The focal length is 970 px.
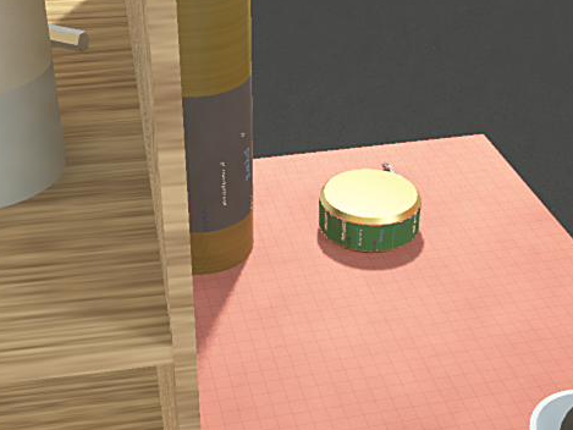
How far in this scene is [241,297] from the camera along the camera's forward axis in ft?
2.46

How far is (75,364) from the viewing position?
0.26 meters

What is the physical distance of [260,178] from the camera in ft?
2.95

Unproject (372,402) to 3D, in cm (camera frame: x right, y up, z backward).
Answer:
(5.7, -12.6, -65.2)

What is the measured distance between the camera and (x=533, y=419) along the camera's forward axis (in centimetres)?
51.9

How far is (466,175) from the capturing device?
35.74 inches

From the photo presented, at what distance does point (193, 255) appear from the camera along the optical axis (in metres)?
0.76

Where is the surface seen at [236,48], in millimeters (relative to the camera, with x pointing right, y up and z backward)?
(-35, 117, -687)

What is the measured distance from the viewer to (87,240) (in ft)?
1.01

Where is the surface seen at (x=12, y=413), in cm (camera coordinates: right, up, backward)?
(-17.9, -12.9, -63.1)

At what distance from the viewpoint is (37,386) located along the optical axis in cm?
65.3

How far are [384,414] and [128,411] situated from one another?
0.551 ft

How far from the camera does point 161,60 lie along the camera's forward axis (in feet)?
0.72
